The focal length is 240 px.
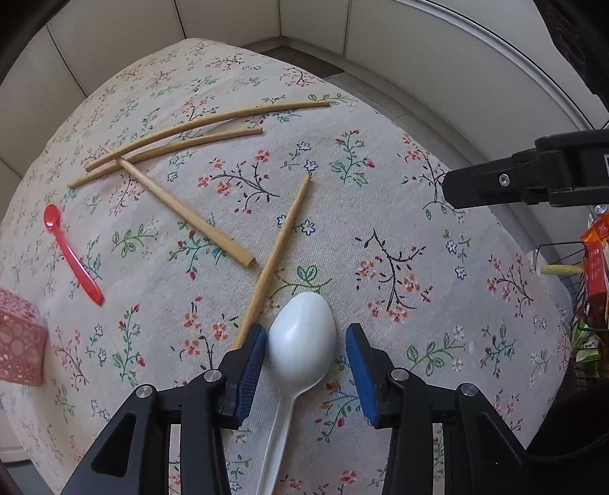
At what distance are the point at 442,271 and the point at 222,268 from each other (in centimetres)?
13.7

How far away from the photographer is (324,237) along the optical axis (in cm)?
14.3

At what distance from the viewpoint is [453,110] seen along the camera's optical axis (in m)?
0.494

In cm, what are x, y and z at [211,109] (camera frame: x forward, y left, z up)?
(19.1, 8.9, 13.5)

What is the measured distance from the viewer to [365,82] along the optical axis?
0.711m

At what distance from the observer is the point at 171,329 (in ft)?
0.400

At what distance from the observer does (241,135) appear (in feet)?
0.558

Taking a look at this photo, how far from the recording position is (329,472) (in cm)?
9.3

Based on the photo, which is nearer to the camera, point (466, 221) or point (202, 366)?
point (202, 366)

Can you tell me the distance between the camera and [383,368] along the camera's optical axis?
80 mm

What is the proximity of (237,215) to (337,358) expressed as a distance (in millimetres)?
105

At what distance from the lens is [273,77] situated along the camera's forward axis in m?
0.209

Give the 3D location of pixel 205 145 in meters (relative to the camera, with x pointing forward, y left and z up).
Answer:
(0.171, 0.080, 0.085)

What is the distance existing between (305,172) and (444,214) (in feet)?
0.336

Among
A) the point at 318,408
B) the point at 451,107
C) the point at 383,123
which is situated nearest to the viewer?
the point at 318,408

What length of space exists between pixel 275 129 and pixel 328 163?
5.3 cm

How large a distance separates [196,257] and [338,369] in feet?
0.349

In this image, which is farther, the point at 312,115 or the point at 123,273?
the point at 312,115

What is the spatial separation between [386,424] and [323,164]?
6.10 inches

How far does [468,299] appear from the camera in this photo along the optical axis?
129 mm

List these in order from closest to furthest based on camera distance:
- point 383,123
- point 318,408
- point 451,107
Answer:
point 318,408, point 383,123, point 451,107

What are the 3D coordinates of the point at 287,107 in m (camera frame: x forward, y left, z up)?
(0.181, 0.014, 0.121)

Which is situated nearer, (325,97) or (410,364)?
(410,364)
